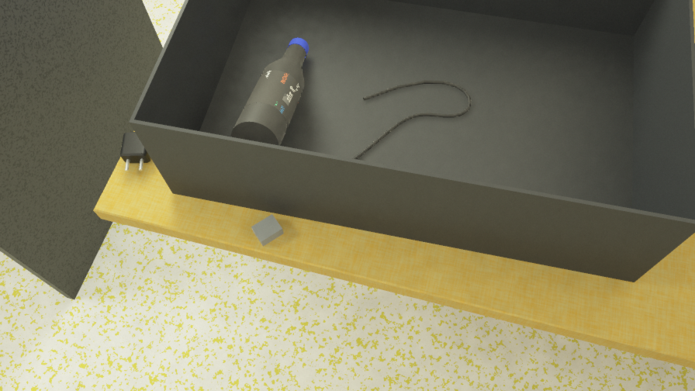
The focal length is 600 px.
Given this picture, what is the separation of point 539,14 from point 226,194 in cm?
54.1

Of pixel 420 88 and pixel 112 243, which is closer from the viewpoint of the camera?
pixel 420 88

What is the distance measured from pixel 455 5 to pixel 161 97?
47.9 centimetres

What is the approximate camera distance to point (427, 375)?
130.4cm

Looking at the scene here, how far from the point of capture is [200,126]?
33.58 inches

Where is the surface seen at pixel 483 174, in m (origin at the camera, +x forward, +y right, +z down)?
(0.809, 0.182, -0.028)

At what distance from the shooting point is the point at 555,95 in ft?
2.840

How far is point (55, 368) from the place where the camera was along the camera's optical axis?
1.329 metres

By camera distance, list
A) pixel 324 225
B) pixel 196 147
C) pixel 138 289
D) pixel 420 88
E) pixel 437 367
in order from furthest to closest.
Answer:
pixel 138 289 > pixel 437 367 > pixel 420 88 > pixel 324 225 > pixel 196 147

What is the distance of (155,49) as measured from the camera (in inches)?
59.09

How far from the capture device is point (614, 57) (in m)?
0.894

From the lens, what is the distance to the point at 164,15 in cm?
179.6

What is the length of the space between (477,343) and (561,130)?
2.119 ft

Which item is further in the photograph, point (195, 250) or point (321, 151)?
point (195, 250)

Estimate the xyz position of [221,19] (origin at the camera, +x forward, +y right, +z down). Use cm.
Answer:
(85.7, -17.9, -24.9)

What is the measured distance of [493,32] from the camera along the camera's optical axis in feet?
3.021

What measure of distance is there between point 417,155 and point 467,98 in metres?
0.120
